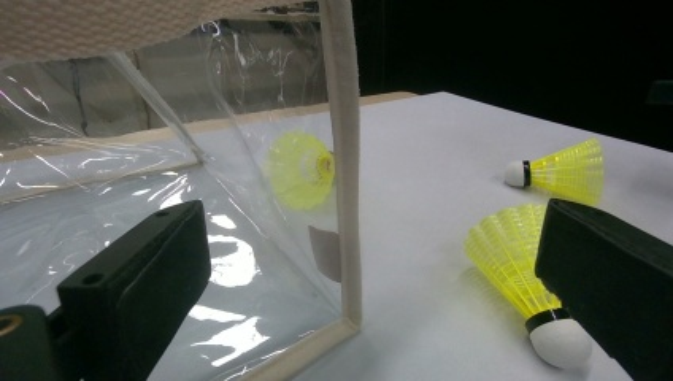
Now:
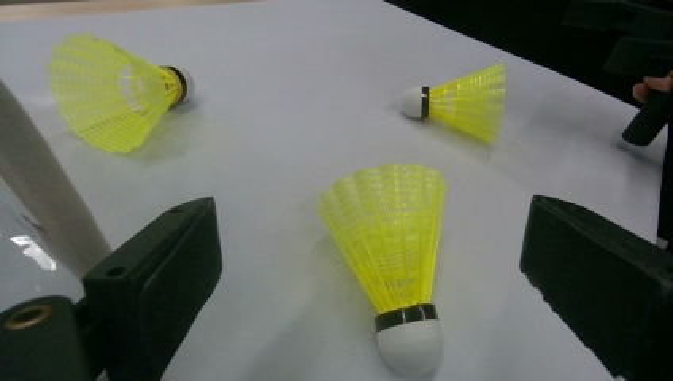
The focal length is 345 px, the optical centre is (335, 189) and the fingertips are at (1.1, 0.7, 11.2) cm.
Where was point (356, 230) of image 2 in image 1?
[503, 253]
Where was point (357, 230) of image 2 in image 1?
[504, 253]
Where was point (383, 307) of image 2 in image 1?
[527, 314]
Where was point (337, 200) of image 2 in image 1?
[483, 233]
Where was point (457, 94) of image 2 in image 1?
[557, 165]
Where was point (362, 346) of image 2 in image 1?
[518, 348]
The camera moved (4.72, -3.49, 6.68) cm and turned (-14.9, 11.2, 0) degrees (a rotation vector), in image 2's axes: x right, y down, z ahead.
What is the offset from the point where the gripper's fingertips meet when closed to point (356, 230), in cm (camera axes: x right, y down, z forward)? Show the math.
Match in image 1: (503, 253)
Lens distortion: small
With the camera's turn undone = (503, 253) rotated by (14.9, -11.2, 0) degrees = (424, 161)
Disparity in y = 161 - 230 = -69 px
Pixels from centre = 161 - 189 = -28 px
Depth = (focal length * move down - pixels from centre * move ahead) / disparity = (345 * (-3.49) - (-28) * 6.68) / (-69) = (-1204.05 - (-187.04)) / (-69) = -1017.01 / (-69) = 14.7 cm
Right of the camera = (x - centre x) * depth / focal length = (356 - 335) * 14.7 / 345 = 0.9 cm
Down from the camera = (y - centre y) * depth / focal length = (230 - 189) * 14.7 / 345 = 1.7 cm
Offset = (right, down, depth) - fingertips = (0.9, 1.7, 14.7) - (1.1, 0.7, 11.2) = (-0.2, 1.0, 3.5) cm
Between the fingers? no
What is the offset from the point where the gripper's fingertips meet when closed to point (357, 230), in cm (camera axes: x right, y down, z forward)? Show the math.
Match in image 1: (504, 253)
Lens distortion: small
With the camera's turn undone = (504, 253) rotated by (14.9, -11.2, 0) degrees = (425, 161)
Disparity in y = 161 - 230 = -69 px
Pixels from centre = 161 - 189 = -28 px
Depth = (focal length * move down - pixels from centre * move ahead) / disparity = (345 * (-3.49) - (-28) * 6.68) / (-69) = (-1204.05 - (-187.04)) / (-69) = -1017.01 / (-69) = 14.7 cm
Right of the camera = (x - centre x) * depth / focal length = (357 - 335) * 14.7 / 345 = 0.9 cm
Down from the camera = (y - centre y) * depth / focal length = (230 - 189) * 14.7 / 345 = 1.7 cm
Offset = (right, down, depth) - fingertips = (0.9, 1.7, 14.7) - (1.1, 0.7, 11.2) = (-0.2, 1.0, 3.5) cm
Between the fingers? no
